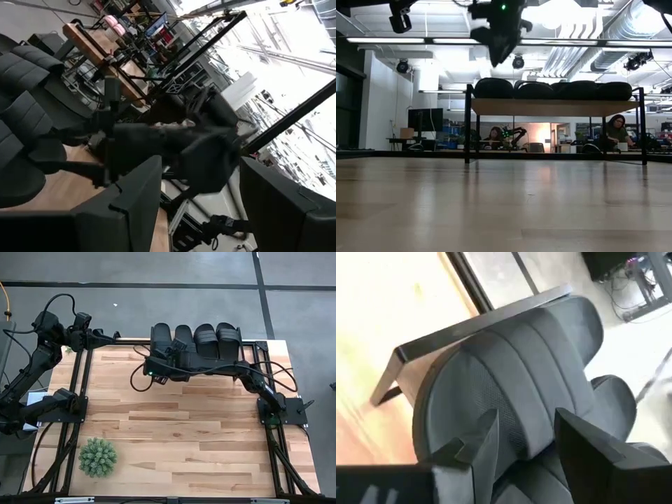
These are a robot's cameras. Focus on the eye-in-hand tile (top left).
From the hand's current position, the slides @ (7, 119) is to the left.
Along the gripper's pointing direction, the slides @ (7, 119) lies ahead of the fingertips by 7.6 in.
